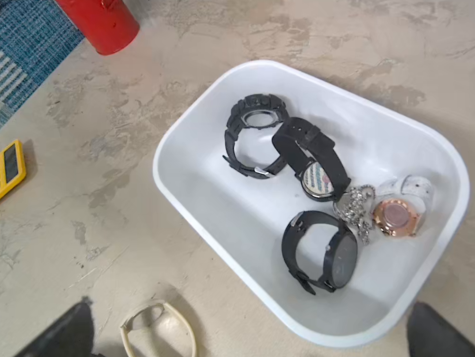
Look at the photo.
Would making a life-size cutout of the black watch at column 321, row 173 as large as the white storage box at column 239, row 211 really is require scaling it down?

No.

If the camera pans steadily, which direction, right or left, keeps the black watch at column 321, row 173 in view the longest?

Right.

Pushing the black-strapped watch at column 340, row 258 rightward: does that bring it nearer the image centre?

No.

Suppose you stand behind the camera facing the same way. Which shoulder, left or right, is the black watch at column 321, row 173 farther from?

Left.

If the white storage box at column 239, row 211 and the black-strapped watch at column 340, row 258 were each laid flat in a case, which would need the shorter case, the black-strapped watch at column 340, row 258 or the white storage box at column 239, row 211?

The black-strapped watch.

